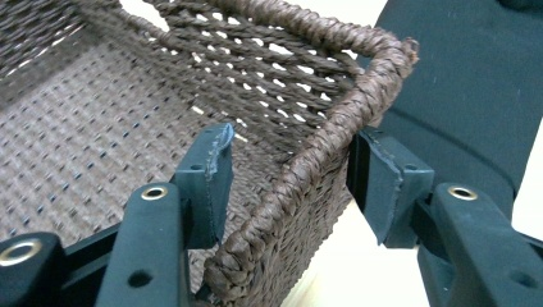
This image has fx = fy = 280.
please estimate depth for point (530, 147)
Report lengths in m. A rough figure will do. Reply in plain English.
It's about 0.20 meters away.
how far is point (511, 179) from point (530, 147) in real life
Report lengths in m. A rough figure will do. Reply in plain English.
roughly 0.03 meters
What's the camera depth reading for point (516, 81)? Report lengths in m. A rough figure will do. Reply in plain English.
Depth: 0.22 meters.
From where this photo was taken, how far away is point (318, 266)? Report lengths in m. A rough figure will do. Reply in plain English.
Somewhere near 0.18 meters.
Range to point (511, 179)? Report lengths in m. A rough figure will do. Reply in plain English.
Depth: 0.19 meters.
I'd like to know the distance between point (350, 219) and point (516, 81). Report lengths in m. A rough figure will do. Reply in plain English.
The distance is about 0.18 meters.
Could you estimate how far point (350, 219) is from the camera? Report lengths in m. A rough figure will do. Reply in plain English.
The depth is 0.19 meters.
